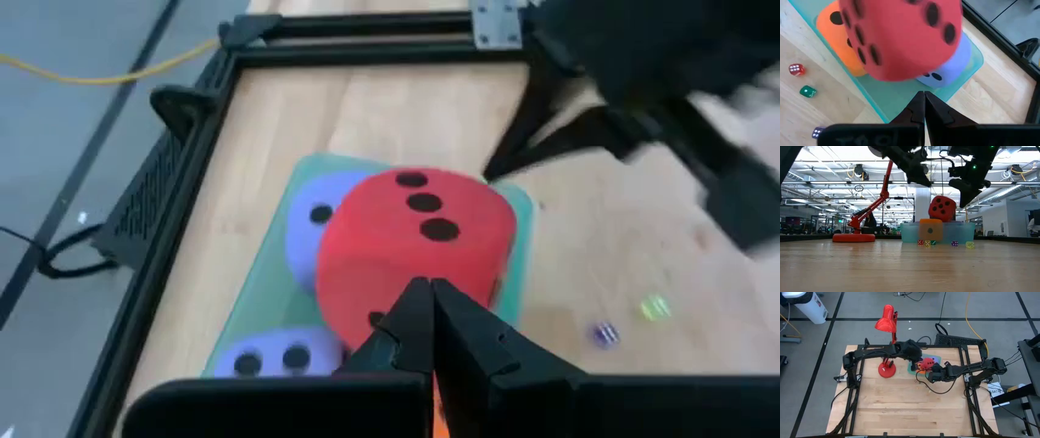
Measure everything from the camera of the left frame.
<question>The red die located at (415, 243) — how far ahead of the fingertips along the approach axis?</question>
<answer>About 5.6 centimetres</answer>
